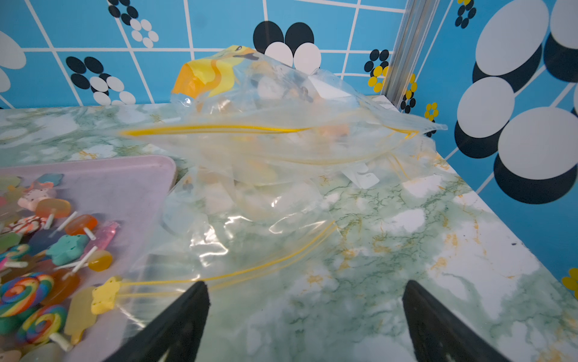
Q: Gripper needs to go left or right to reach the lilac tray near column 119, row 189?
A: left
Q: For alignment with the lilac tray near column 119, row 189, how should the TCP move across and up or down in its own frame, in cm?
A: left: 20.2 cm; down: 2.3 cm
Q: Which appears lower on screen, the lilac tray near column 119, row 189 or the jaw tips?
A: the jaw tips
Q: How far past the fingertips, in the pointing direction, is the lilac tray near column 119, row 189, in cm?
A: 12.9 cm
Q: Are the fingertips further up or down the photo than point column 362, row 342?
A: up
